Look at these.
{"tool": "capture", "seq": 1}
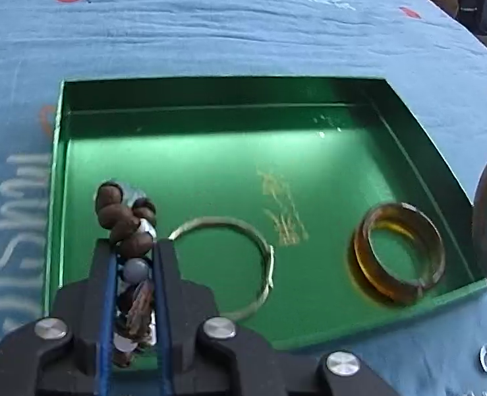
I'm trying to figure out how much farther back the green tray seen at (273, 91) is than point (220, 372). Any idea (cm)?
26.9 cm
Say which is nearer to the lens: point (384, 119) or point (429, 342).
Point (429, 342)
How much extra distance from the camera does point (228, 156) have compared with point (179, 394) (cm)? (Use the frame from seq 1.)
23.9 cm
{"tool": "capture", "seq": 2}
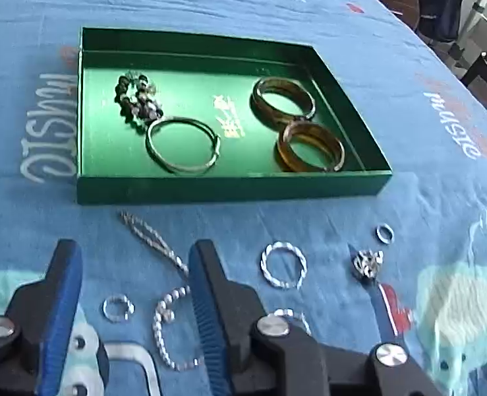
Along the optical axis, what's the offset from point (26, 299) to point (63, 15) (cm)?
36.9 cm
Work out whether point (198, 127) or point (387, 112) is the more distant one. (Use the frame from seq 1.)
Point (387, 112)
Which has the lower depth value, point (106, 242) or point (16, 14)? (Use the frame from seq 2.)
Point (106, 242)
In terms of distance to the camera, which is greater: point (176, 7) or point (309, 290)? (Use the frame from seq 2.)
Point (176, 7)
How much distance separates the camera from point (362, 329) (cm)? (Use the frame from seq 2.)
31.7 cm
